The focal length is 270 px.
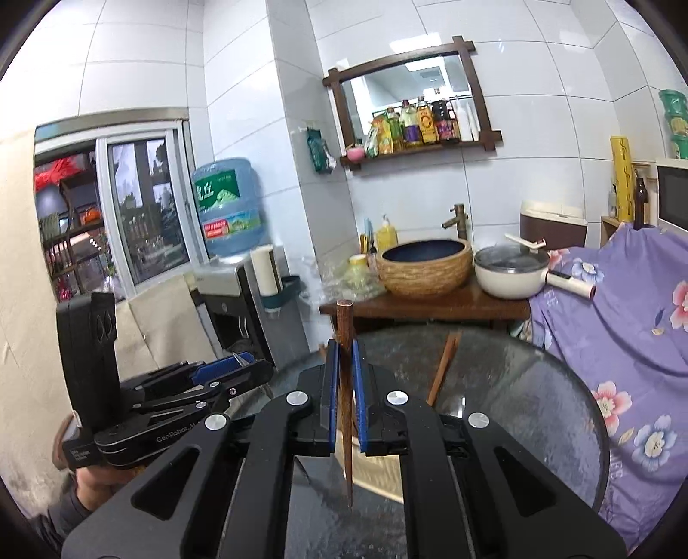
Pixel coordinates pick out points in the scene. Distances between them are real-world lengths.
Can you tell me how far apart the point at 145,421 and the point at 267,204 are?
3.548ft

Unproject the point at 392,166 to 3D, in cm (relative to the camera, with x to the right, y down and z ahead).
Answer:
(23.5, -53.7, 118.1)

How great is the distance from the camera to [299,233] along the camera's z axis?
1.065 m

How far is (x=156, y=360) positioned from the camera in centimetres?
87.5

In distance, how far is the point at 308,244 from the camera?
3.494 feet

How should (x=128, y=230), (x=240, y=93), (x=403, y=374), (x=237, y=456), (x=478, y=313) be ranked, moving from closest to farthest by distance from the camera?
(x=237, y=456)
(x=403, y=374)
(x=478, y=313)
(x=128, y=230)
(x=240, y=93)

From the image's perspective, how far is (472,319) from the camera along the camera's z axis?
2.610 ft

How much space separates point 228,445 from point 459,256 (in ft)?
2.962

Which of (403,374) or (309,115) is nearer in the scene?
(403,374)

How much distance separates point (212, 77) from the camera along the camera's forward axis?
97.5 cm

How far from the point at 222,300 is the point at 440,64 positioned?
1.448 metres

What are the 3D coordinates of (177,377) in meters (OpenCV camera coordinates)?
(-0.140, 0.083, 0.180)

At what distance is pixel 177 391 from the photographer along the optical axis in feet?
0.573

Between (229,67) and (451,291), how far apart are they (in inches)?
57.17

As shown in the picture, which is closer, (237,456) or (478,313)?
(237,456)

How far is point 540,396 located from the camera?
379 mm

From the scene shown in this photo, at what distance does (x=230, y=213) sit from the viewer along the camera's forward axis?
3.052 ft
